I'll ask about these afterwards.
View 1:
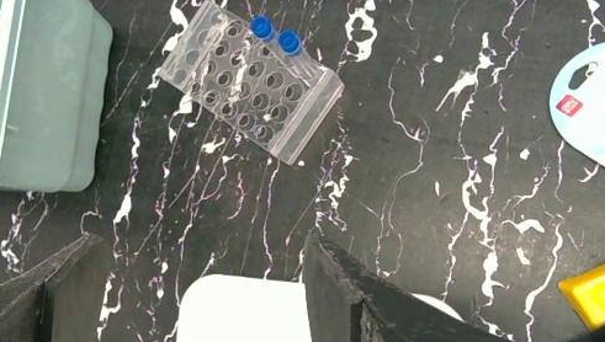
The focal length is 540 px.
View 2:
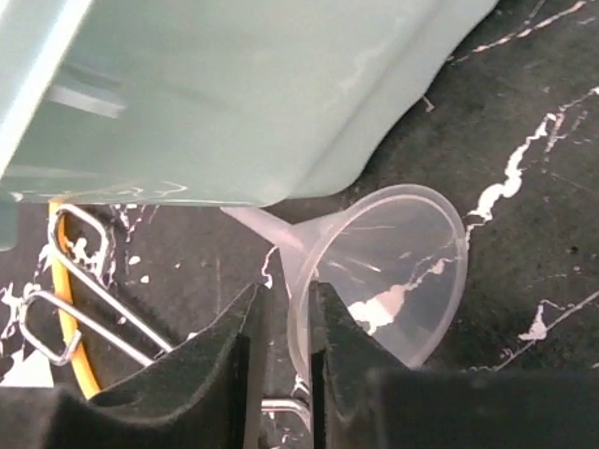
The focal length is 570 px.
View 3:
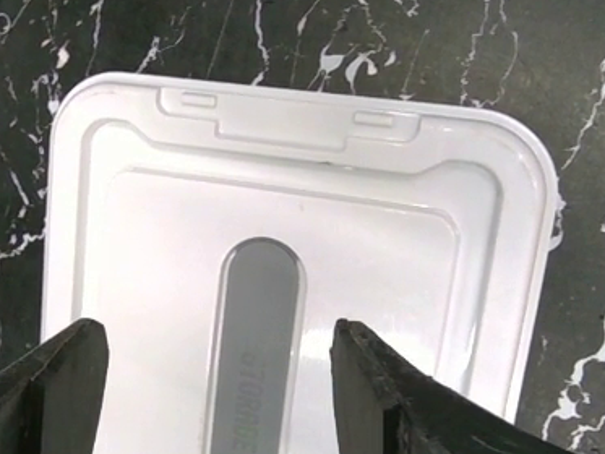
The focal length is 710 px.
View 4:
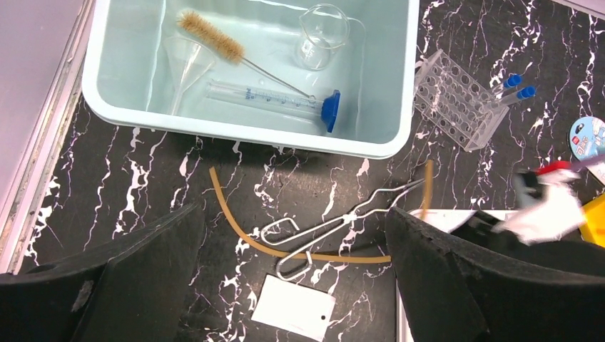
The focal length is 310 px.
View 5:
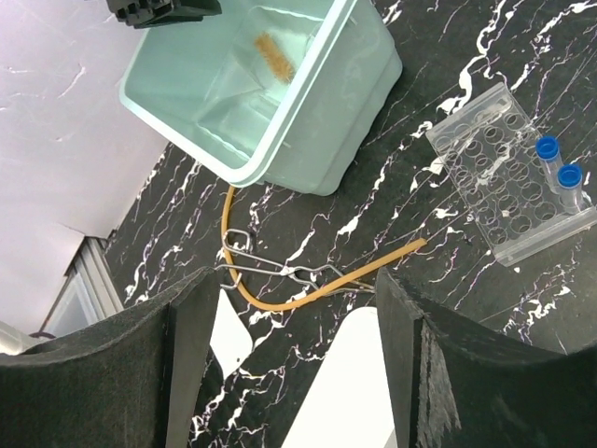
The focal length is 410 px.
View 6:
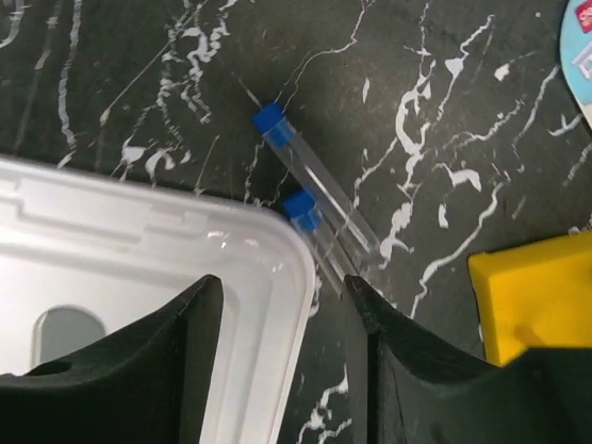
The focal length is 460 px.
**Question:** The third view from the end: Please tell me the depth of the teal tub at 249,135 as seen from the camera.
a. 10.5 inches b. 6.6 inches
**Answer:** a

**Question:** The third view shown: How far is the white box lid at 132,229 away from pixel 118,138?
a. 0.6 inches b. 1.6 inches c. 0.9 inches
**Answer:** b

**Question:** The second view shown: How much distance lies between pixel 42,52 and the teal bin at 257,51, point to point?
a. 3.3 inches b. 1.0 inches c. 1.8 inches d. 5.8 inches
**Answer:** c

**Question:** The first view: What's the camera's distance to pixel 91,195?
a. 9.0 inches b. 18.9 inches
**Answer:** b

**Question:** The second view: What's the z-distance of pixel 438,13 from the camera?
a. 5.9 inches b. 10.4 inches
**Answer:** a

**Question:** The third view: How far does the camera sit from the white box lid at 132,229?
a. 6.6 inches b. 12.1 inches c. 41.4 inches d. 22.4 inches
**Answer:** b

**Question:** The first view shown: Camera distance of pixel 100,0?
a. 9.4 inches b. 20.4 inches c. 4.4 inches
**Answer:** b

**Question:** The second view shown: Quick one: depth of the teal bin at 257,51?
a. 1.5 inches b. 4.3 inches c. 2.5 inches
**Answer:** b

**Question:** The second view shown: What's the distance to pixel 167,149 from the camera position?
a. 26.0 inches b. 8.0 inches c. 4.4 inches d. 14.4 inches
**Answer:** c

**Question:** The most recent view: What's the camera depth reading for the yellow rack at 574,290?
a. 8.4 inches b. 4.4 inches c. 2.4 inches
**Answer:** a

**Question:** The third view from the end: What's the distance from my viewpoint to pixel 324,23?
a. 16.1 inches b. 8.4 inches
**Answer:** a

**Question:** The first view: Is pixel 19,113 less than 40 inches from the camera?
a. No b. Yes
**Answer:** b

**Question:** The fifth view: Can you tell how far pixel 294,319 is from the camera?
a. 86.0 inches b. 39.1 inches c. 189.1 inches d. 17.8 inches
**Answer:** d

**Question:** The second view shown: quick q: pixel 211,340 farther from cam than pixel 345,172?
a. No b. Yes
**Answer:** a

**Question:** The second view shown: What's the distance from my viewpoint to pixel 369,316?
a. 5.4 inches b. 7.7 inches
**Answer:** b

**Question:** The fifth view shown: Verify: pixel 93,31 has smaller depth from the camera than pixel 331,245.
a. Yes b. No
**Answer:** b

